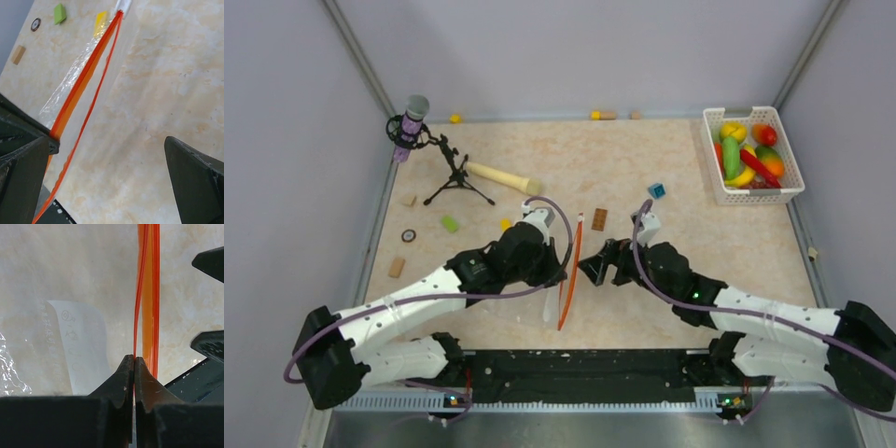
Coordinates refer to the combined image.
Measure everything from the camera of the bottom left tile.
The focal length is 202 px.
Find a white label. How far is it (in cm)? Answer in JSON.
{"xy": [81, 345], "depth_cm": 25.4}
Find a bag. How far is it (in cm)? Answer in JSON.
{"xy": [2, 317], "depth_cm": 20.9}
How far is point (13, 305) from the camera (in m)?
0.212
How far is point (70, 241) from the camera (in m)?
0.227
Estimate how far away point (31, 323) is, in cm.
22.3
